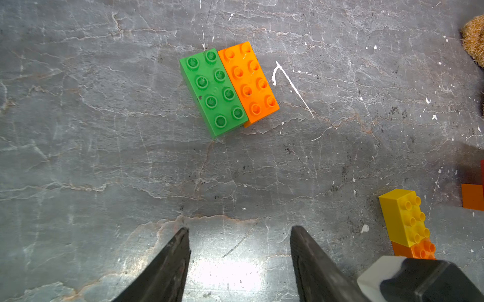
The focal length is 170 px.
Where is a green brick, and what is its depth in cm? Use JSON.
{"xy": [205, 77], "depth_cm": 13.6}
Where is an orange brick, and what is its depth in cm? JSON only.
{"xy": [421, 251], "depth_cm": 17.4}
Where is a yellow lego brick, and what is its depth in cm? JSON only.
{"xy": [404, 216], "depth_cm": 17.8}
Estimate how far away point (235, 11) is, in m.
0.173
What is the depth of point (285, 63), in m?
0.183
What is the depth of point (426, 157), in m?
0.227
